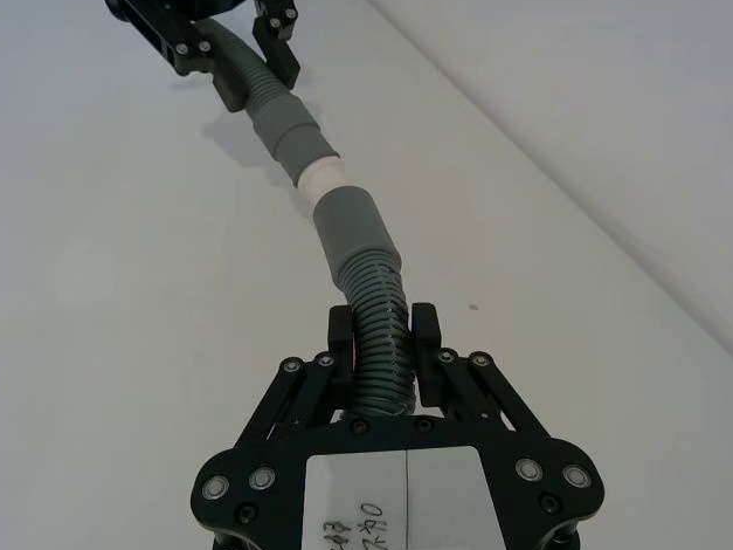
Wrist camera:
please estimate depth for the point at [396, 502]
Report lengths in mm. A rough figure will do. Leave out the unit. 100
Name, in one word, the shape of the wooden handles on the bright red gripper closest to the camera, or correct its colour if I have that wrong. Black
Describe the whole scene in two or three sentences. Two black mechanical grippers hold a grey ribbed hose at opposite ends above a plain, pale surface. The hose has smooth grey cuffs near its middle, with a short white section showing between them. The nearer gripper has a pale panel with handwriting on it.
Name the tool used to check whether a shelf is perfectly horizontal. A spirit level
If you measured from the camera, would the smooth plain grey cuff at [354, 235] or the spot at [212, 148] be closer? smooth plain grey cuff at [354, 235]
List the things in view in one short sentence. Two black grippers, a grey ribbed hose with smooth cuffs and a white connecting piece, and a pale surface are in view.
